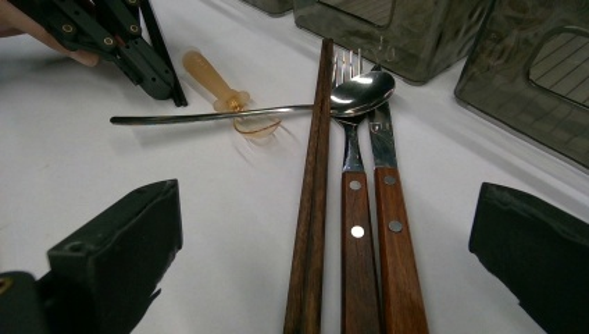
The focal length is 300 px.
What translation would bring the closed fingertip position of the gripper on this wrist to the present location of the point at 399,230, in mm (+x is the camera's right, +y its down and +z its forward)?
(39, 22, 25)

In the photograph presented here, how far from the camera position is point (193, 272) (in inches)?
5.54

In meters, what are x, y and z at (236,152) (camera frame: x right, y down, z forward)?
(-0.036, -0.009, 0.189)

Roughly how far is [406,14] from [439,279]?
0.535 feet

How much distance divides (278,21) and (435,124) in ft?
0.64

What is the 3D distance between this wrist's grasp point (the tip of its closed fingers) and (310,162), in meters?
0.06

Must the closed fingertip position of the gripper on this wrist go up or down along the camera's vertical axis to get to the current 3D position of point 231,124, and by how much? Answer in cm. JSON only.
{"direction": "up", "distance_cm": 3.6}

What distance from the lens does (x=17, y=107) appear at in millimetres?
241

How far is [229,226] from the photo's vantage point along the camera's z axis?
0.15 m

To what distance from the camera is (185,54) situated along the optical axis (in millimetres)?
252

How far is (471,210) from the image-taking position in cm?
15.1

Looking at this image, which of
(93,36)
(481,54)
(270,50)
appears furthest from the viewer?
(270,50)

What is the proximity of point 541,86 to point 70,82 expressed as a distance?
342mm

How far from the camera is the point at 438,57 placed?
0.688 ft

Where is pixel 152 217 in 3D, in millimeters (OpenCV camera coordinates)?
(-32, 12, 68)

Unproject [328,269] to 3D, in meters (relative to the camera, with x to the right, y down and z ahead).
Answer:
(0.016, 0.046, 0.137)

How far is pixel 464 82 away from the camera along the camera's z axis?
0.632 feet

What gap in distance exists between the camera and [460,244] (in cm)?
13.9

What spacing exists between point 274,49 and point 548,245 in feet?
0.81

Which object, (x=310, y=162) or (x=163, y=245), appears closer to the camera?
(x=163, y=245)

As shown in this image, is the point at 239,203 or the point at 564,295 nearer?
the point at 564,295

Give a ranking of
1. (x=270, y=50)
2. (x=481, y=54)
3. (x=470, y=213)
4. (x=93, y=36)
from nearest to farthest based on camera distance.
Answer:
(x=470, y=213), (x=481, y=54), (x=93, y=36), (x=270, y=50)

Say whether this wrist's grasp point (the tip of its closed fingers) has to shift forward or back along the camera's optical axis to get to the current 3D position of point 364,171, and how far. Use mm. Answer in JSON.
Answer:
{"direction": "forward", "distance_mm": 50}

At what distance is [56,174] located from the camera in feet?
0.62

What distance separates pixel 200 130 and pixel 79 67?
0.16m

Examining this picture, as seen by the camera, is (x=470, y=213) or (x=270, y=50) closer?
(x=470, y=213)
